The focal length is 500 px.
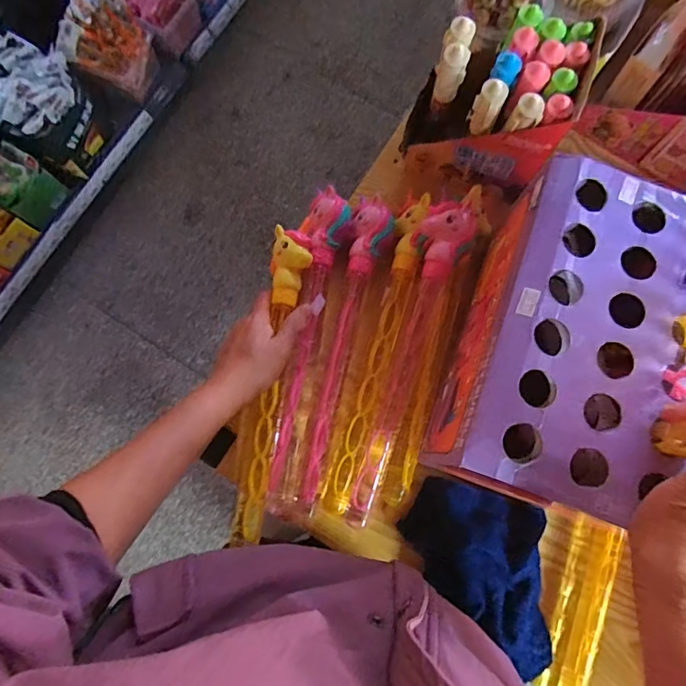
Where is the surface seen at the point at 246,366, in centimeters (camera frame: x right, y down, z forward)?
(-9.2, 2.2, 47.5)

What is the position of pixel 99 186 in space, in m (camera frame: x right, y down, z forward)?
(-0.654, -0.421, 1.336)

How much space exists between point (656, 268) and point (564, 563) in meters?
0.301

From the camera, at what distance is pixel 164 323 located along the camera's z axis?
1.443 m

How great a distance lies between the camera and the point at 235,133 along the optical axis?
1468mm

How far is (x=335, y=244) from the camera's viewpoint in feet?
1.744

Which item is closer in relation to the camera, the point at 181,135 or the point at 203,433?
the point at 203,433

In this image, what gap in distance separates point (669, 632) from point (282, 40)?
174.6cm

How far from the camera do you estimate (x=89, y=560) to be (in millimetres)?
347

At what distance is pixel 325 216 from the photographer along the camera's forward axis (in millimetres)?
538

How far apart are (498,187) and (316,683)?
0.497m

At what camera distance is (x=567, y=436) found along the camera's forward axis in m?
0.343

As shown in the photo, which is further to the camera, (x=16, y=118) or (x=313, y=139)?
(x=313, y=139)

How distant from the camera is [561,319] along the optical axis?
0.363 m

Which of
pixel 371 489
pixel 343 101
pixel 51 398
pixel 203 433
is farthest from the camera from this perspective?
pixel 343 101

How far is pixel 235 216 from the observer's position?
143.8 cm

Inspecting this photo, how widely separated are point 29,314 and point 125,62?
718mm

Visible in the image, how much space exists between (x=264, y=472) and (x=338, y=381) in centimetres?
12.0

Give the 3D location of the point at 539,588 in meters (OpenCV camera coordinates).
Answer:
(0.187, 0.235, 0.475)

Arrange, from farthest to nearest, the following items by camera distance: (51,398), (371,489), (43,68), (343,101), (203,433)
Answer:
(343,101) > (51,398) > (43,68) > (371,489) > (203,433)

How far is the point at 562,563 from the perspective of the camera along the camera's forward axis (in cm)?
49.6

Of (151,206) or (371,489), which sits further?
(151,206)

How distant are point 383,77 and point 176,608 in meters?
1.585
